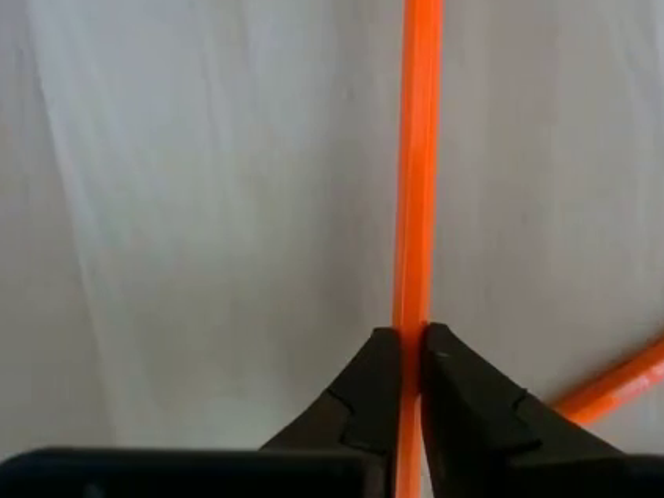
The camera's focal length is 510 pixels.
In camera coordinates, the orange pencil seen at (416, 146) has a depth of 0.11 m.
Pixel (244, 292) is at a depth of 0.12 m.
A string stretched from pixel (207, 104) to the orange pencil seen at (416, 146) would measure 0.05 m.
